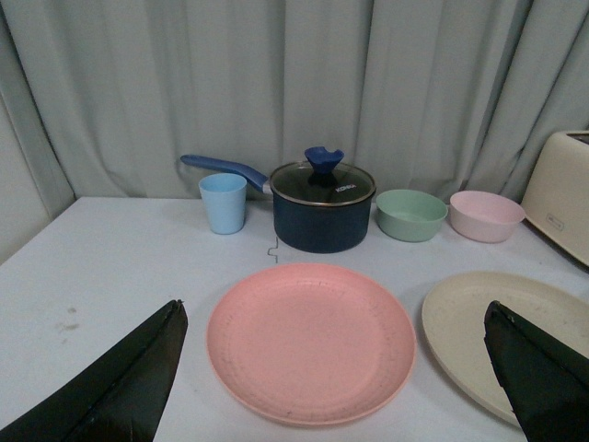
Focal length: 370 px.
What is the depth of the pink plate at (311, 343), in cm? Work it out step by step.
True span ≈ 21.9 cm
Opposite edges: (207, 344), (415, 344)
Apparent span = 415 - 207 = 208 px
Depth = focal length * true span / apparent span = 370 * 21.9 / 208 = 39.0 cm
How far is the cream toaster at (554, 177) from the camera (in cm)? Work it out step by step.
True span ≈ 18.1 cm
Opposite edges: (554, 133), (554, 242)
Apparent span = 242 - 133 = 109 px
Depth = focal length * true span / apparent span = 370 * 18.1 / 109 = 61.4 cm
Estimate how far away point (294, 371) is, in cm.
39.0
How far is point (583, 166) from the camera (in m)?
0.542
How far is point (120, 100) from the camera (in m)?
0.594
